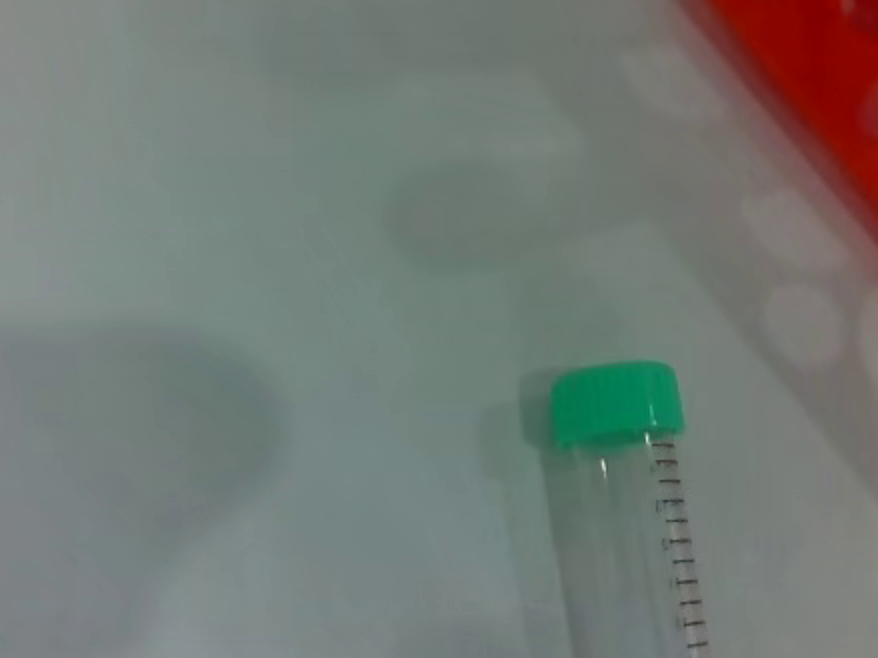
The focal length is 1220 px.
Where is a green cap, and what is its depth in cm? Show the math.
Location: (617, 403)
Opposite edges: (553, 411), (678, 398)
Size in pixels = sqrt((678 - 553)^2 + (411 - 398)^2) = 126 px
Physical size: about 1.9 cm
Distance = focal length * physical size / size in pixels = 1220 * 1.9 / 126 = 18.4 cm
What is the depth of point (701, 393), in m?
0.206
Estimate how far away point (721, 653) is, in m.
0.193
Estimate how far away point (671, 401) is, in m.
0.187
